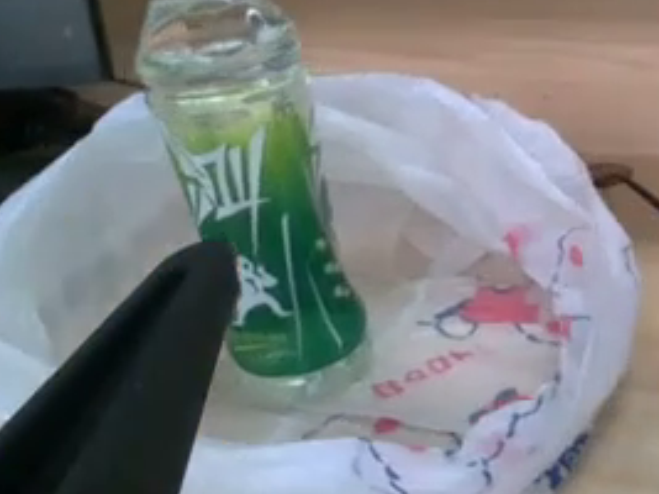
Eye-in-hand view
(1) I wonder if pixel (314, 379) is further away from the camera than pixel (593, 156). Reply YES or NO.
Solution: NO.
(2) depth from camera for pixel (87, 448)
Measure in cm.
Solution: 8.9
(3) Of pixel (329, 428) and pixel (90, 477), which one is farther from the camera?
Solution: pixel (329, 428)
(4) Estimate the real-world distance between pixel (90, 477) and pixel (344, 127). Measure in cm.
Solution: 39.1
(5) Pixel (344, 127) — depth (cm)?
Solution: 46.4
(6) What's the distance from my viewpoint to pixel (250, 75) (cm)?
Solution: 34.6
